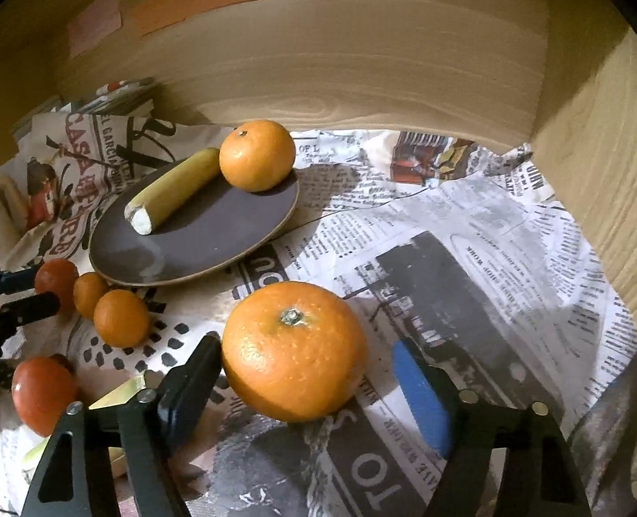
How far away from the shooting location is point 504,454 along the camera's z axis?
0.082 metres

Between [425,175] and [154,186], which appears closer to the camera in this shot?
[154,186]

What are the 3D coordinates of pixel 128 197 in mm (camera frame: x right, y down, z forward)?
(-198, -68, 229)

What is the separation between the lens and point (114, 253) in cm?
17.6

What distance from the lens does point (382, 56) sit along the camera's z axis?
0.232m

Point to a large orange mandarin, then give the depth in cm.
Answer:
[294,351], 9.2 cm

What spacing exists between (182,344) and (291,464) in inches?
3.53

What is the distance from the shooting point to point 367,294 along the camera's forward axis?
0.538ft

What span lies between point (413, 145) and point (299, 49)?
176mm

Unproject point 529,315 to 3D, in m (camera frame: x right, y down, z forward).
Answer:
(0.150, 0.037, 0.146)

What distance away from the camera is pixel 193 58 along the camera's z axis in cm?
25.6

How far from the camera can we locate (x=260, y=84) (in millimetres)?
282

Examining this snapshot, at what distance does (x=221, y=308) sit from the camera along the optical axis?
0.155 m

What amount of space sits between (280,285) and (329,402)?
53 millimetres

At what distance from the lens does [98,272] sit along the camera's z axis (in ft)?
0.487

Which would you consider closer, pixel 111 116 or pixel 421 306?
pixel 421 306

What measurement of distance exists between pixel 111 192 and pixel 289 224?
267 mm

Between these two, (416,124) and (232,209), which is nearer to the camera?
(232,209)
